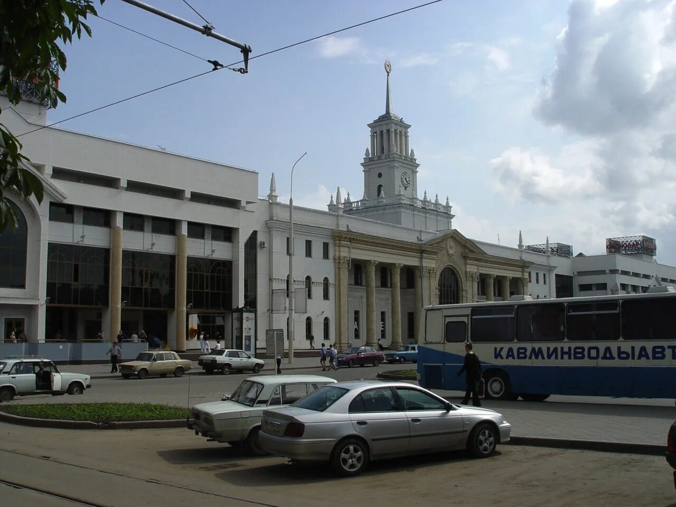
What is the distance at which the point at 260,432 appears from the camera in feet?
35.6

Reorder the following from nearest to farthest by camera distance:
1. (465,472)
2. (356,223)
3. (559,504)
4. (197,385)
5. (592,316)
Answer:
(559,504) → (465,472) → (592,316) → (197,385) → (356,223)

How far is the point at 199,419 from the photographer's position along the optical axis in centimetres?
1233

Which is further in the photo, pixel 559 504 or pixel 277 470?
pixel 277 470

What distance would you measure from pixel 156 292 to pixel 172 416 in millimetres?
32326

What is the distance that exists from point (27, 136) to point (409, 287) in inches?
1747

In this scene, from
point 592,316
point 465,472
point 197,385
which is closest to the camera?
point 465,472

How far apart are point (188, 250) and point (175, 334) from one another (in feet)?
19.9

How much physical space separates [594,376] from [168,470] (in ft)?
42.7

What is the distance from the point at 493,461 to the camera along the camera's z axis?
11.2 meters

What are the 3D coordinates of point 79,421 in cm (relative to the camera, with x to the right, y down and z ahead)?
(-588, 383, 1573)

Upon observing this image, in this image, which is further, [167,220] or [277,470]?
[167,220]

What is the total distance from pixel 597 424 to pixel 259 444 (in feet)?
25.5

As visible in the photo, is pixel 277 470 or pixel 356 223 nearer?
pixel 277 470

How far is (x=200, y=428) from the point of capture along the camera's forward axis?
12195mm

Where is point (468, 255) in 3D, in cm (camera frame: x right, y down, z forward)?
(1489, 27, 7912)

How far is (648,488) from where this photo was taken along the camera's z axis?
903 centimetres

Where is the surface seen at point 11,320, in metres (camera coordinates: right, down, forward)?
(-18.98, 3.91, 40.19)

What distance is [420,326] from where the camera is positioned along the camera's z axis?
23969 mm

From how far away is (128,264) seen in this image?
4600 cm

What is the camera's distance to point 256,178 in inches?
2135

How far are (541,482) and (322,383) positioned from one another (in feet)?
14.8

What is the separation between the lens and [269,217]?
2213 inches
